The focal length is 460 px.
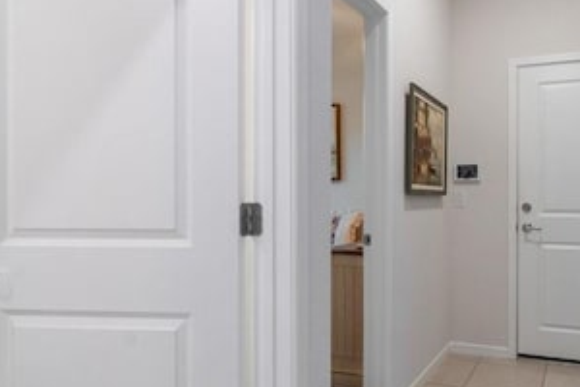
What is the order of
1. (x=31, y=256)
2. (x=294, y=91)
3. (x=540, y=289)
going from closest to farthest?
1. (x=294, y=91)
2. (x=31, y=256)
3. (x=540, y=289)

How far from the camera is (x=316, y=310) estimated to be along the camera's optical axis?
1307mm

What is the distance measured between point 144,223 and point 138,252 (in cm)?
8

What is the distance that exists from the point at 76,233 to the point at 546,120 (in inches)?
106

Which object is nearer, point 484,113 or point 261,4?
point 261,4

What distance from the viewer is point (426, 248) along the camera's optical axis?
273cm

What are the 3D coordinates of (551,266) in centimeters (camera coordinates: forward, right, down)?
(278, 177, 50)

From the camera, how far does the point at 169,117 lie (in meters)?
1.32

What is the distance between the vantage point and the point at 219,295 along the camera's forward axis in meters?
1.27

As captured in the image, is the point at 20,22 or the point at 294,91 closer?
the point at 294,91

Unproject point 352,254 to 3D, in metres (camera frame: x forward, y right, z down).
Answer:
(2.79, 0.41, 0.37)

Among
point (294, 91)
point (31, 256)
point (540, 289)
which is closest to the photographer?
point (294, 91)

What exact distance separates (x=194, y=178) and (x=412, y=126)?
58.4 inches

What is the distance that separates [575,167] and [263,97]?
2.42 metres

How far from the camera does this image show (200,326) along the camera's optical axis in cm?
129

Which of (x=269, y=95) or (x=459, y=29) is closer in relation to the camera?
(x=269, y=95)

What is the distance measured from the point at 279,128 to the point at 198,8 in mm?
379

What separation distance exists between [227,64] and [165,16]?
0.22 metres

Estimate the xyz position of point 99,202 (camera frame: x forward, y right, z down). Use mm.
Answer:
(1388, -465, 22)

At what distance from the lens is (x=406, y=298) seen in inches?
96.7

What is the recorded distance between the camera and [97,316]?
139cm

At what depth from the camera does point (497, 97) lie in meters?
2.94

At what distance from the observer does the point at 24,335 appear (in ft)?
4.78
